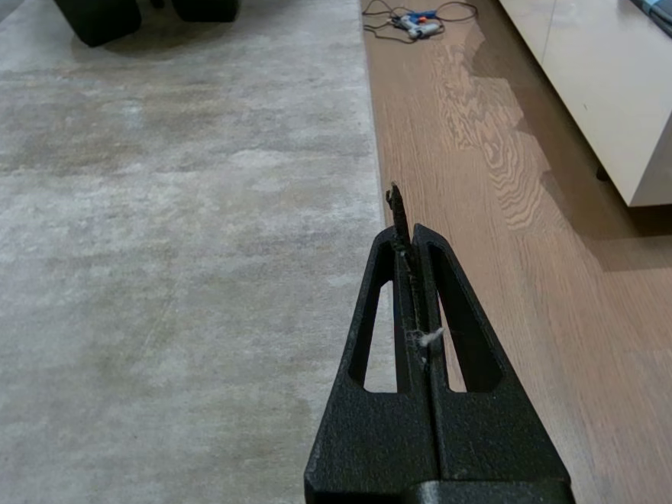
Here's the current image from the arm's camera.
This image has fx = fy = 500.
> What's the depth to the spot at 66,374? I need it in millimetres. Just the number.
893
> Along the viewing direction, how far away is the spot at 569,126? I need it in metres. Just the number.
1.279
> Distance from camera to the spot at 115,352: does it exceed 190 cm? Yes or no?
No.
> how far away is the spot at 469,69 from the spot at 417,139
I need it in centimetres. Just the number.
41.6
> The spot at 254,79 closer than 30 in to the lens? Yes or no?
No.
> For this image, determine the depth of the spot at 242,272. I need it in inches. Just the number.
40.1
